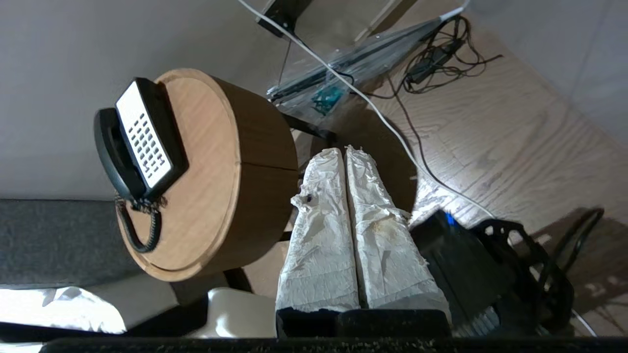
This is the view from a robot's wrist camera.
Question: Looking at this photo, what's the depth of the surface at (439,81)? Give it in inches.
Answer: roughly 35.6 inches

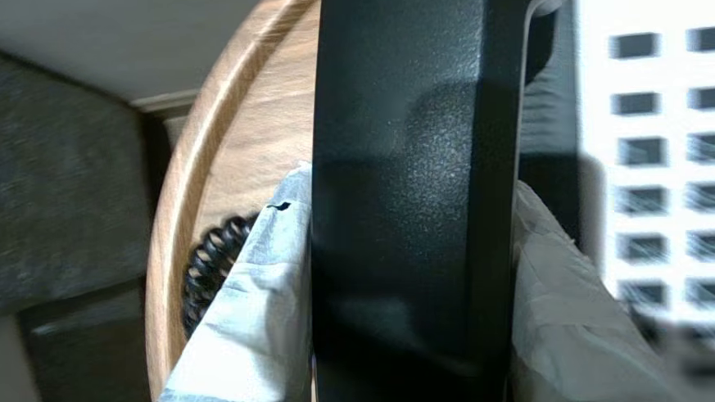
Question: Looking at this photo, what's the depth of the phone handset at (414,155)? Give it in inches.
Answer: roughly 4.1 inches

